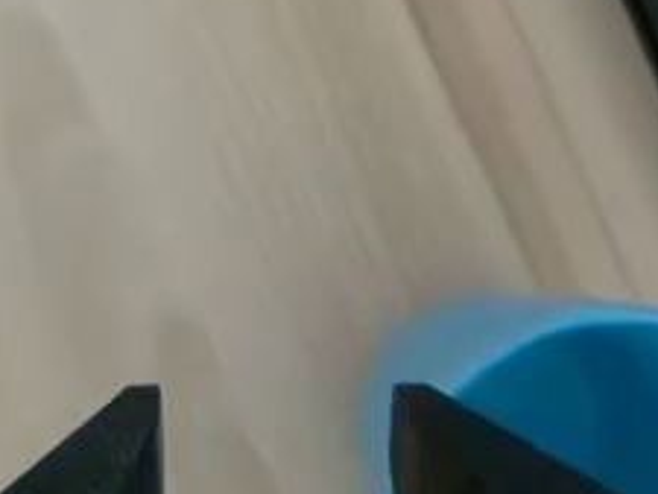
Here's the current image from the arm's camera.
The surface at (618, 188) — depth?

approx. 13 in

Work out how far the surface at (317, 302) is from the camera's viewpoint.

approx. 11 in

What depth would a depth sensor at the camera report for the surface at (282, 173)?

approx. 11 in

